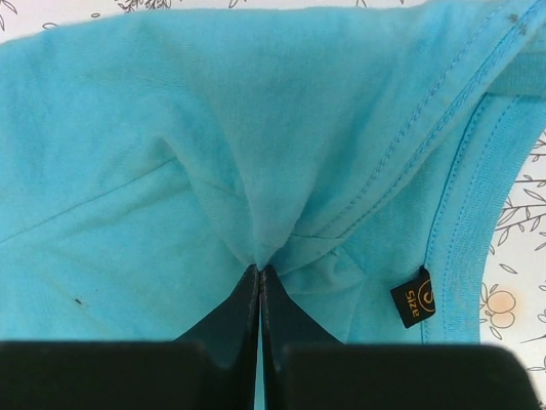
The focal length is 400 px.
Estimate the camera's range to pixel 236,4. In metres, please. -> approx. 0.144 metres
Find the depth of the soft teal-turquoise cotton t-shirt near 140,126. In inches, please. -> approx. 6.0 inches
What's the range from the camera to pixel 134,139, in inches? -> approx. 6.0 inches
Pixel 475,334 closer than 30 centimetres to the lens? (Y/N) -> Y
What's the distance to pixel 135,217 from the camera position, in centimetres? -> approx. 16.0 centimetres
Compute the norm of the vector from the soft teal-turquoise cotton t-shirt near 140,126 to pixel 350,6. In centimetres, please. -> approx. 8.6 centimetres
